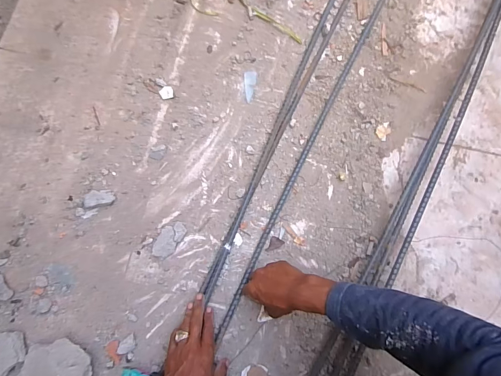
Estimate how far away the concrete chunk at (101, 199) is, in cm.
62.7
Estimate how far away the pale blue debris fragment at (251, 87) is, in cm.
70.6
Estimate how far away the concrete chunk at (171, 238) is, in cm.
62.2
